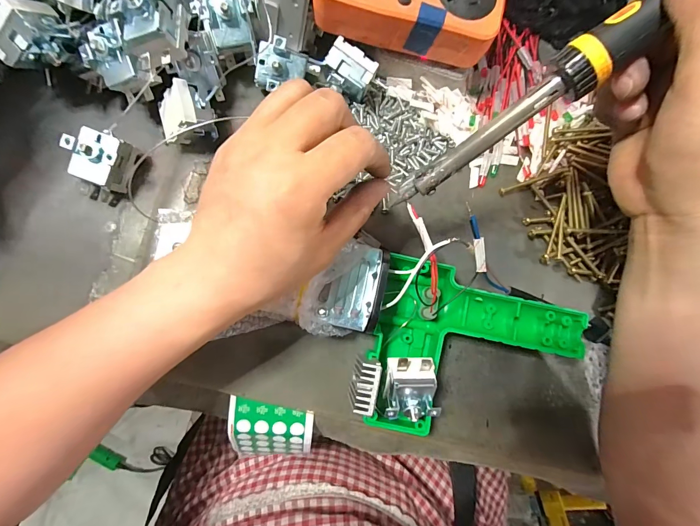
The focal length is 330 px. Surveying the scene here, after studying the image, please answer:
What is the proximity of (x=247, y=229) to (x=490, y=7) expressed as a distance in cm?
22.4

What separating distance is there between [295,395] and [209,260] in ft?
0.451

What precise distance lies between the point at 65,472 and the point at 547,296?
0.344 metres

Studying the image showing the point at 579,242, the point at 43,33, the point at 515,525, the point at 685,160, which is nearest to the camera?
the point at 685,160

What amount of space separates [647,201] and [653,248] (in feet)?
0.081

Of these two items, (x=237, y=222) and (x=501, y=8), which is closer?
(x=237, y=222)

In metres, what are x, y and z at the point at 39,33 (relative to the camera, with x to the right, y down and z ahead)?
(-0.194, -0.143, 0.207)

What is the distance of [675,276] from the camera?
16.3cm

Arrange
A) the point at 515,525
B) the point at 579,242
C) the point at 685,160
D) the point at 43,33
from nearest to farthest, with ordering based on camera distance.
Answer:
1. the point at 685,160
2. the point at 43,33
3. the point at 579,242
4. the point at 515,525

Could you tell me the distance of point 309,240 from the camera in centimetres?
15.5

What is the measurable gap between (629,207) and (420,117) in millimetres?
161

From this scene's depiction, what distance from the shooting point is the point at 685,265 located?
6.20 inches

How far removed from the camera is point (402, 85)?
0.883ft

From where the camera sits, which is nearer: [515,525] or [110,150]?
[110,150]

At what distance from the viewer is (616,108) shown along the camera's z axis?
0.177 meters

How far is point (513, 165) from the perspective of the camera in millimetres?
282

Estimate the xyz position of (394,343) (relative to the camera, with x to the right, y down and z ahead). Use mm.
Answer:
(34, 61, 252)

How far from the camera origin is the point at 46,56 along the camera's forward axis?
21.3cm

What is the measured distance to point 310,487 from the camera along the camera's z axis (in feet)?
0.922

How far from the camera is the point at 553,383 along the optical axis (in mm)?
264

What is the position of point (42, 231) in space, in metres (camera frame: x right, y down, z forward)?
(-0.221, -0.023, 0.238)

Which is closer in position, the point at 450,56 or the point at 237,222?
the point at 237,222

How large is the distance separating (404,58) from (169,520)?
1.523 feet
